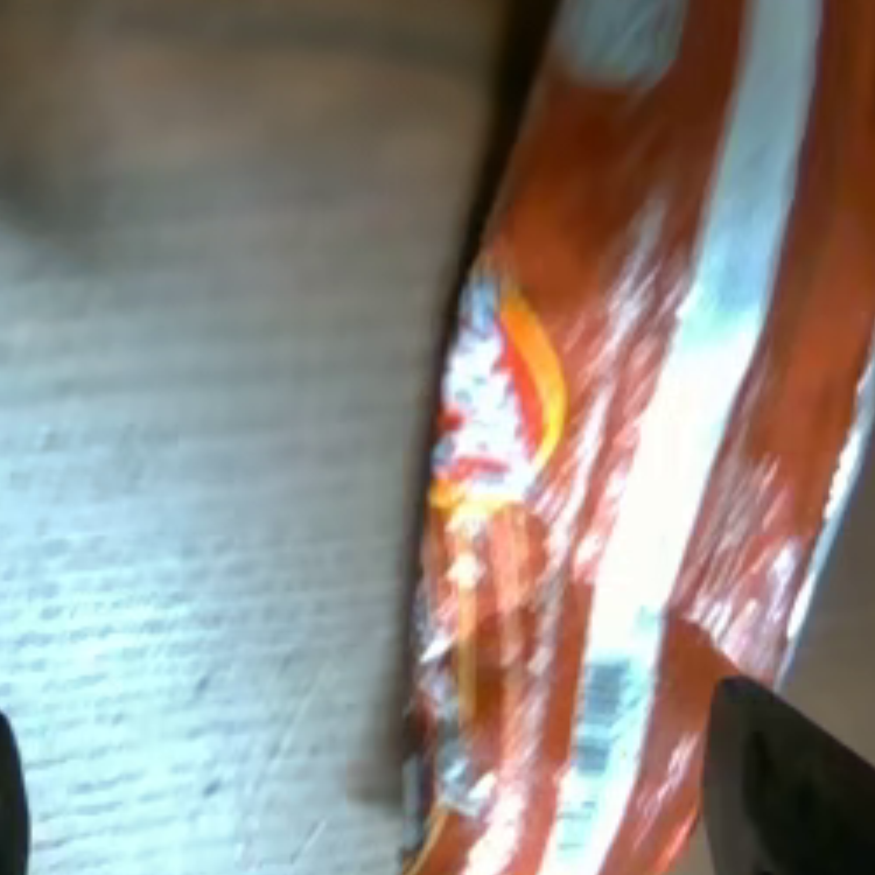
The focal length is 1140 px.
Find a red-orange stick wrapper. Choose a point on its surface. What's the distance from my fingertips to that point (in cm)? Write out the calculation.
Where the fingertips would meet: pixel (333, 794), depth ≈ 9.5 cm
Red-orange stick wrapper: pixel (677, 292), depth ≈ 12.6 cm
Forward = object depth - fingertip depth = 12.6 - 9.5 = 3.1 cm
Right of the fingertips ≈ 3.8 cm
Down from the fingertips ≈ -4.4 cm
Straight-line distance = √(forward² + right² + down²) = √(3.1² + 3.8² + (-4.4)²) = 6.6 cm
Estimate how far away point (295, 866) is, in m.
0.180
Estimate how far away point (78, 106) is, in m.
0.129
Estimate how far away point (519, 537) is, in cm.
14.3
